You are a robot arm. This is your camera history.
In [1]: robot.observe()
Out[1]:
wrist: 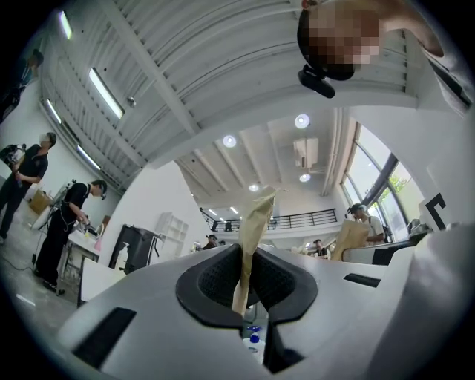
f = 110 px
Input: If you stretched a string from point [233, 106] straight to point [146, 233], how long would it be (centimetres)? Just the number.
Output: 245
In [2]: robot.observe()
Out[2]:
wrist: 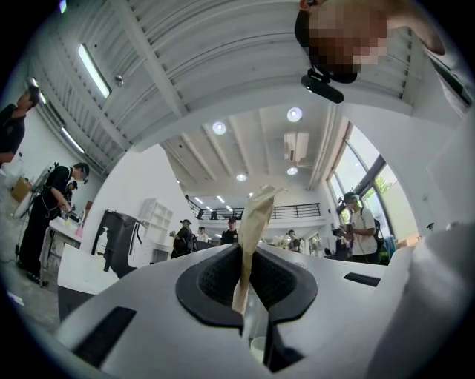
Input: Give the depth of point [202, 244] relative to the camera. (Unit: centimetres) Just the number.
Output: 148
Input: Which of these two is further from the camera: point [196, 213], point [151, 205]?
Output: point [196, 213]
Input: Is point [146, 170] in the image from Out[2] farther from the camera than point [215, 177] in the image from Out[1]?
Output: no
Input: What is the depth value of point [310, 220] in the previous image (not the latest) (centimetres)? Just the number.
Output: 566
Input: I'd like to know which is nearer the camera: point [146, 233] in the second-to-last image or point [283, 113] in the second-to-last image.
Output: point [283, 113] in the second-to-last image
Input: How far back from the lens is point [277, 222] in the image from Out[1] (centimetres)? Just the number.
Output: 644
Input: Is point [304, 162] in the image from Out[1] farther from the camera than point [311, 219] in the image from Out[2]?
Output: no
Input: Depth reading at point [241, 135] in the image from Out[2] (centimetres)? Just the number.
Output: 548
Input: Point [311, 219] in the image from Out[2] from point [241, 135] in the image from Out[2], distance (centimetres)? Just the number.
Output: 594
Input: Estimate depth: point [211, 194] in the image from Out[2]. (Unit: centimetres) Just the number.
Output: 793
